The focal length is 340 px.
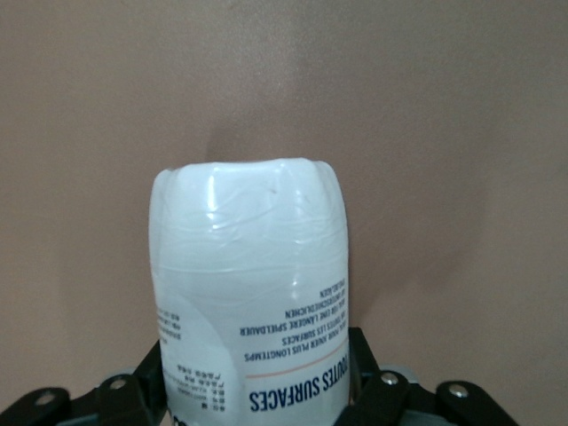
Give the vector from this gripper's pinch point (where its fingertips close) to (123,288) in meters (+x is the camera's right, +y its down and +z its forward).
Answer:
(-0.079, -0.019, 0.025)

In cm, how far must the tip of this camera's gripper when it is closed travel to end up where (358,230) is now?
7.1

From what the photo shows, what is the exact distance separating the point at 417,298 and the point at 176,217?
12.9cm

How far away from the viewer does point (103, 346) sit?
19.4 centimetres

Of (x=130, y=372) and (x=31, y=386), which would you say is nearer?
(x=130, y=372)

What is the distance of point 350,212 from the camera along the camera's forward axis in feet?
0.568

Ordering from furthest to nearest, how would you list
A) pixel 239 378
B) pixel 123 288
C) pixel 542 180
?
pixel 123 288
pixel 542 180
pixel 239 378

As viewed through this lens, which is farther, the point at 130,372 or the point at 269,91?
the point at 269,91

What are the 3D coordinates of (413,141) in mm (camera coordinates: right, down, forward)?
(62, -36, 168)

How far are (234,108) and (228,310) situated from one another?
0.105m

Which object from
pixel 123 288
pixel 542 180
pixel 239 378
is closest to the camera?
pixel 239 378

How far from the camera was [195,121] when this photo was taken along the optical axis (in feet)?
0.573

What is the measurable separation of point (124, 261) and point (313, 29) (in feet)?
0.508

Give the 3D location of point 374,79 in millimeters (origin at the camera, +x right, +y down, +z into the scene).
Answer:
(43, -65, 166)

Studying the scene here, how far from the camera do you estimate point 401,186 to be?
17.1 cm

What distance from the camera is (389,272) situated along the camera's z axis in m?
0.175

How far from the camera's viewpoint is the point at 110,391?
0.345 feet

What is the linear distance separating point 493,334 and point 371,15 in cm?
17.0

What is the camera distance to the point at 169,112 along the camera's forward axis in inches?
6.90

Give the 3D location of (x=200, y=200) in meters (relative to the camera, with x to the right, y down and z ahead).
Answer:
(-0.027, -0.005, 0.110)

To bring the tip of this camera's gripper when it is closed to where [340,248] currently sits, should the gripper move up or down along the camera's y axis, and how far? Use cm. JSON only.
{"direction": "up", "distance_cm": 4.7}

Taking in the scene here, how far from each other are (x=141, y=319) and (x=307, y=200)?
13.2 cm

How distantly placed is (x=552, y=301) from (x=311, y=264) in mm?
140

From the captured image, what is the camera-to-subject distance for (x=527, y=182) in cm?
16.6

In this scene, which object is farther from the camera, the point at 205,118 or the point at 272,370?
the point at 205,118

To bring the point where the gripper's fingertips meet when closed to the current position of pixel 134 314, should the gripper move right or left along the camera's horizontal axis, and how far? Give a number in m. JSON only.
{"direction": "left", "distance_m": 0.074}

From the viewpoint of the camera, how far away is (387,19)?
16.2cm
